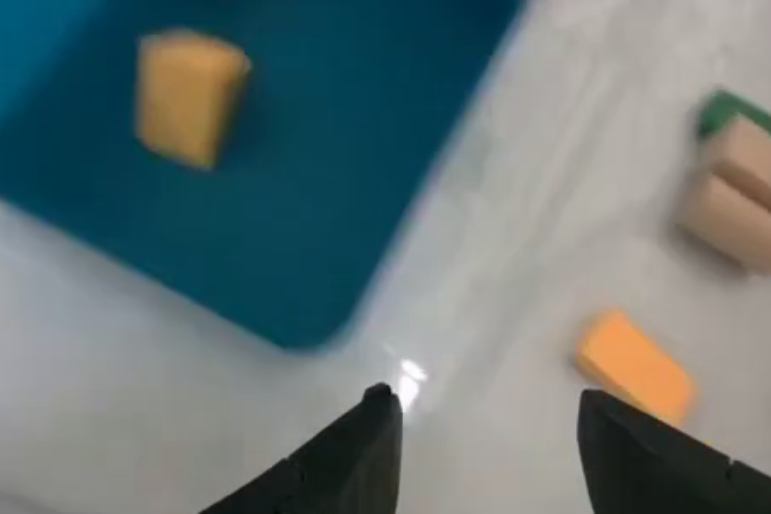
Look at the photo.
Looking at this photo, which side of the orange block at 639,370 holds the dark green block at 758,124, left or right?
right
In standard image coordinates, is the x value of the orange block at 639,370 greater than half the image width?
yes
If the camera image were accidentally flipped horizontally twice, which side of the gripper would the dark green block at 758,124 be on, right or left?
right
